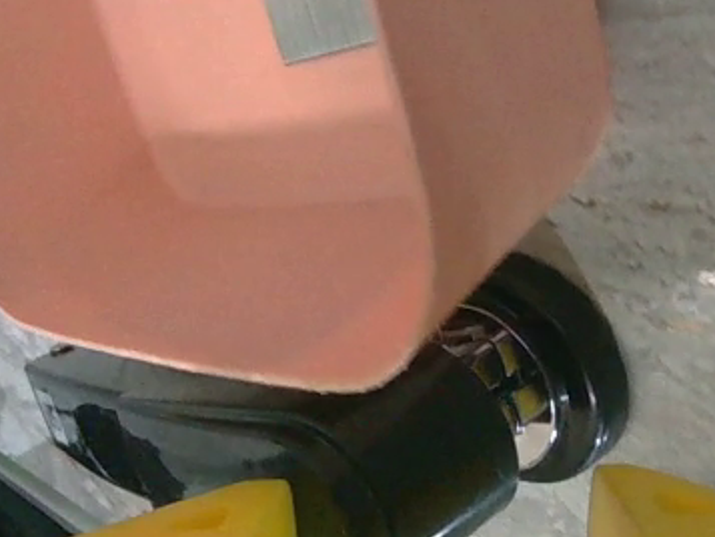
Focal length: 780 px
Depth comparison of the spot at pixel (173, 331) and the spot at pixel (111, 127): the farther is the spot at pixel (111, 127).
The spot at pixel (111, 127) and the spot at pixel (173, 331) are 7 cm apart.
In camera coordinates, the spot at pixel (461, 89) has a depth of 6 cm.
